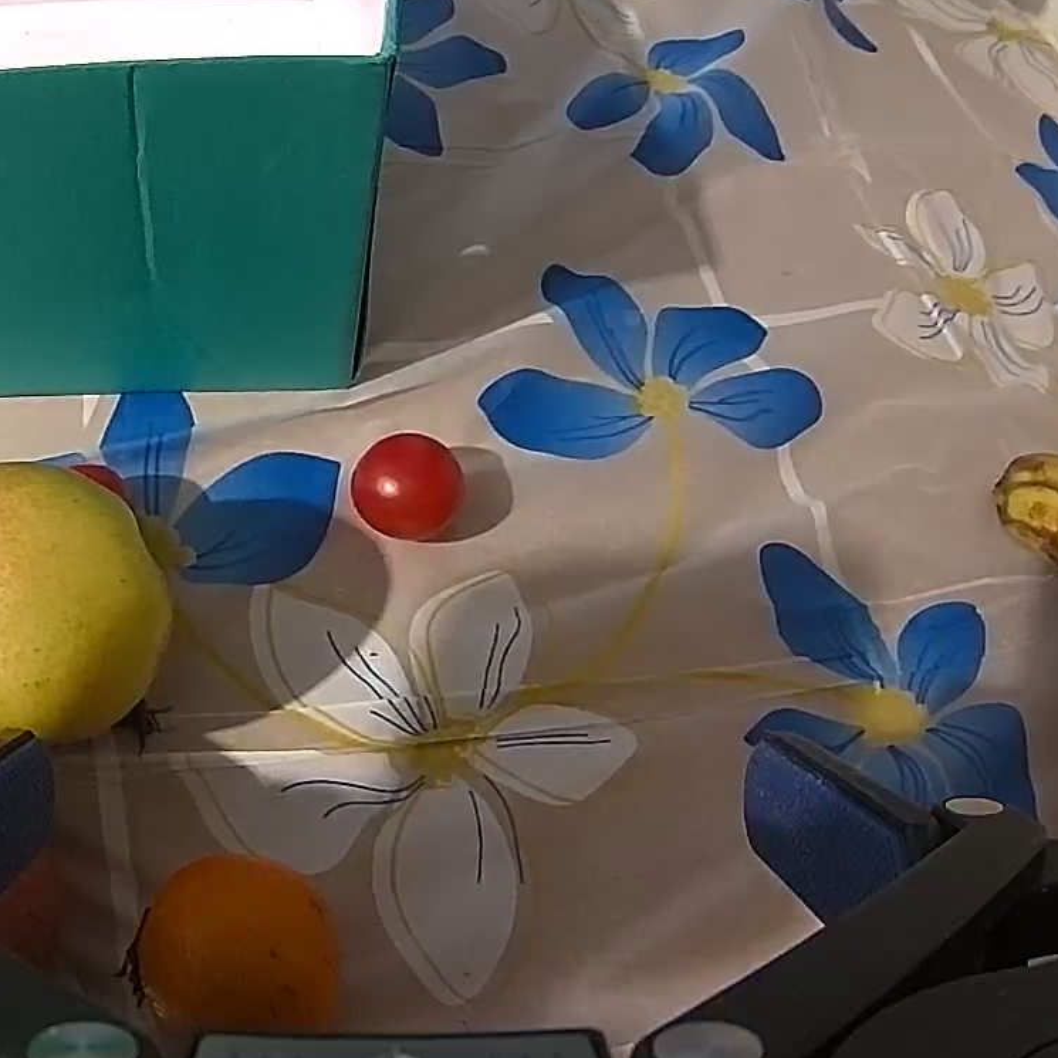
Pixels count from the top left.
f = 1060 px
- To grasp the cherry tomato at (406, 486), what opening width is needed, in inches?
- 1.1in
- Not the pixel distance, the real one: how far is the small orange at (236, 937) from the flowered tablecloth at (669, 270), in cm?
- 24.2cm
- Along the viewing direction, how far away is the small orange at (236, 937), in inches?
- 7.0in
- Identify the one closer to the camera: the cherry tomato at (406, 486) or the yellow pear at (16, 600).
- the yellow pear
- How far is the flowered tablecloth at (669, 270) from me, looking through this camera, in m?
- 0.328m
